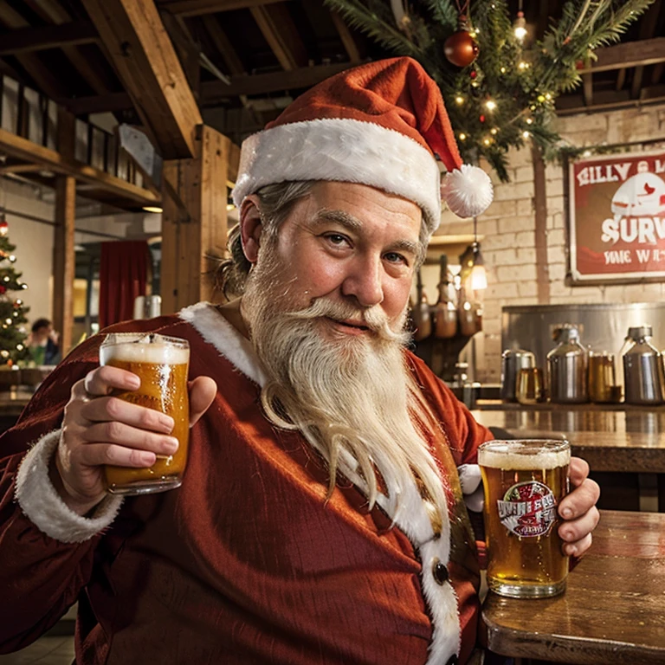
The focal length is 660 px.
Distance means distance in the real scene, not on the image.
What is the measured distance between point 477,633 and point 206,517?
52cm

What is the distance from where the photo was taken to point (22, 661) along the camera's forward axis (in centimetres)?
235

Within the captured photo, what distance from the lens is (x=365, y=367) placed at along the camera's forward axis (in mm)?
1239

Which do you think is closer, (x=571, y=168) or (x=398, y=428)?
(x=398, y=428)

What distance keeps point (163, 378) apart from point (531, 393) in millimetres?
3026

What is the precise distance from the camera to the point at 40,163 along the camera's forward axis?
6.66 m

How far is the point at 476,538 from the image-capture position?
1431mm

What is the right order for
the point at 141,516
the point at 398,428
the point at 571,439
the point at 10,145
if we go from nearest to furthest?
1. the point at 141,516
2. the point at 398,428
3. the point at 571,439
4. the point at 10,145

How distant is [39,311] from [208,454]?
32.8ft

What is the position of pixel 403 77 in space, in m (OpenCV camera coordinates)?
(0.15, -0.54, 1.39)

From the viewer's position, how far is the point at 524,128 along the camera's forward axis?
390 cm

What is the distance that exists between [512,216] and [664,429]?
176 inches

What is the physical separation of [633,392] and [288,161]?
239 centimetres

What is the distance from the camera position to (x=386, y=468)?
43.8 inches

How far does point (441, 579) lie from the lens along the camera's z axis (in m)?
1.04

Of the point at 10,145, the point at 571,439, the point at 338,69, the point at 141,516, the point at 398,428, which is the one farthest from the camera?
the point at 10,145

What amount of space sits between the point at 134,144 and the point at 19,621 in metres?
3.64

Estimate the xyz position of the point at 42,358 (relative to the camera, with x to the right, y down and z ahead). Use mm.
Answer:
(-3095, 273, 7031)

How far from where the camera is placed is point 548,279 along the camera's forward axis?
6141 millimetres

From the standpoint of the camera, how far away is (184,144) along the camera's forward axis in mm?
3777

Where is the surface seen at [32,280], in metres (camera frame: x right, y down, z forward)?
(-4.46, -0.77, 9.79)

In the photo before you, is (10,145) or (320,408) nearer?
(320,408)

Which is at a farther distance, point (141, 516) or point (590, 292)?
point (590, 292)
